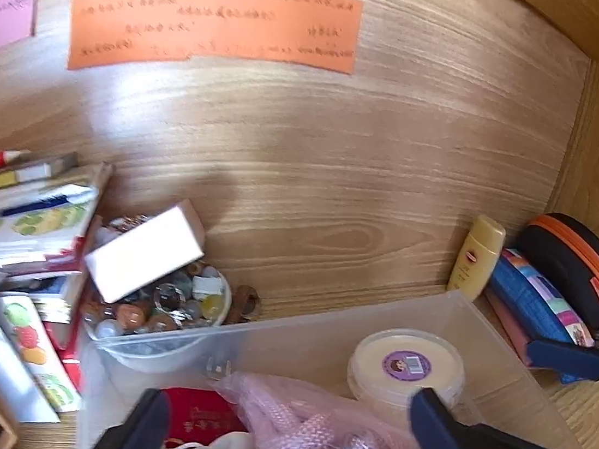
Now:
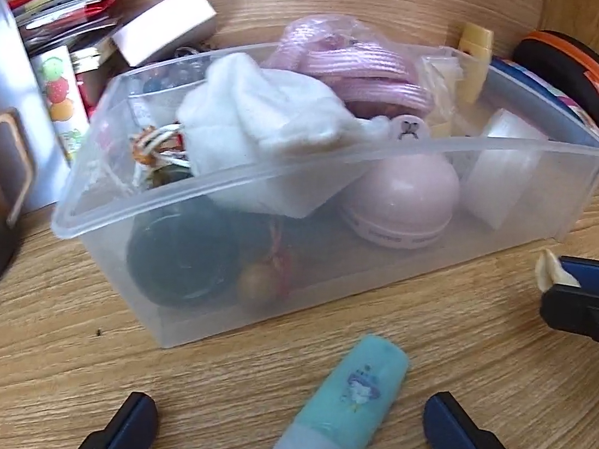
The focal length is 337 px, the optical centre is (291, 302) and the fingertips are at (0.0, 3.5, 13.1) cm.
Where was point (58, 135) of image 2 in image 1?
[33, 375]
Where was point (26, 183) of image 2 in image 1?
[9, 438]
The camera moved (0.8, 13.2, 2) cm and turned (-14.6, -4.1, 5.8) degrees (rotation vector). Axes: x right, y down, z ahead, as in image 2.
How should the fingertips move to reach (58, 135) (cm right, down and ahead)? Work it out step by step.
Same point in image 1: (33, 375)
Lens distortion: too large to triangulate
Depth ≈ 16.8 cm
Right of the camera ≈ -16.0 cm
Down from the camera ≈ -11.5 cm
Offset = (right, down, depth) - fingertips = (-16.0, -11.5, 16.8) - (0.0, 3.5, 13.1) = (-16.0, -15.0, 3.7) cm
Would closing now pinch that exact spot? no
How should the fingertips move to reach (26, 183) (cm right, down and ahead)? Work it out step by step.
Same point in image 1: (9, 438)
Lens distortion: too large to triangulate
Depth ≈ 14.6 cm
Right of the camera ≈ -16.0 cm
Down from the camera ≈ -7.2 cm
Offset = (right, down, depth) - fingertips = (-16.0, -7.2, 14.6) - (0.0, 3.5, 13.1) = (-16.0, -10.7, 1.5) cm
Would closing now pinch that exact spot? no
